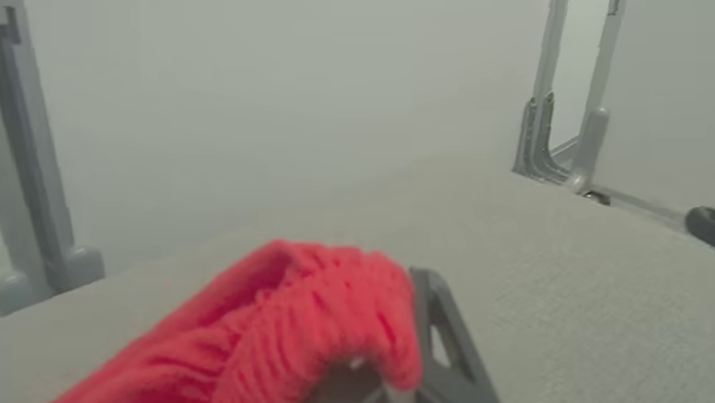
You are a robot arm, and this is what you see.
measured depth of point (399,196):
57.8 cm
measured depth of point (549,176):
135.4 cm
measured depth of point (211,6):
72.8 cm
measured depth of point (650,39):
108.5 cm
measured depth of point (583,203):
58.5 cm
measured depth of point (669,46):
106.4 cm
